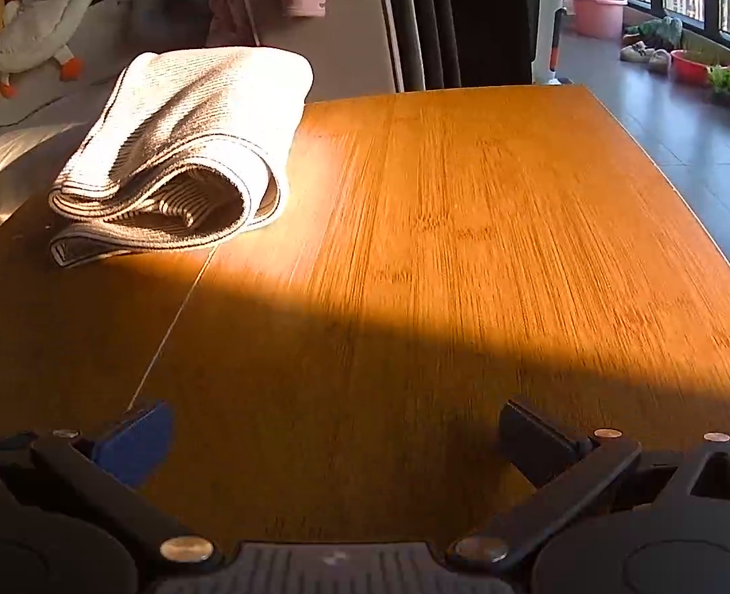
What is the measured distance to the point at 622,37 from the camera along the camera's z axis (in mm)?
2624

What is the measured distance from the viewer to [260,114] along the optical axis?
0.264m

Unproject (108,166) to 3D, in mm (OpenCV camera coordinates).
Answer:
(-158, -81, 274)

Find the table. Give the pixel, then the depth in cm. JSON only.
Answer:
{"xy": [463, 232], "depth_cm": 24.4}

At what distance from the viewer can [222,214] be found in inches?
10.11

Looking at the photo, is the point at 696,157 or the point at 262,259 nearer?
the point at 262,259

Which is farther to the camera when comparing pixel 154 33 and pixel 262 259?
pixel 154 33

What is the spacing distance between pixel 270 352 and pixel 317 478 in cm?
6.3

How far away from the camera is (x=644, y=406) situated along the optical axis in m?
0.149

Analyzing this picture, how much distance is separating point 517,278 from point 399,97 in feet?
0.913

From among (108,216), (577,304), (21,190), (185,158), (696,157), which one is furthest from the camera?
(696,157)

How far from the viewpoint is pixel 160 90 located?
0.312m

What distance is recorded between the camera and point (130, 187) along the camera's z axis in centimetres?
25.7

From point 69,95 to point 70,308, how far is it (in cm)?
146.8

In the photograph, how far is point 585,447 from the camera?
9.3 centimetres

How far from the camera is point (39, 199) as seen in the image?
1.309 feet

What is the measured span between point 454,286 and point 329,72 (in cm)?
69.4

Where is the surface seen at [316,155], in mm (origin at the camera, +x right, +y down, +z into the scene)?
(-34, -101, 347)
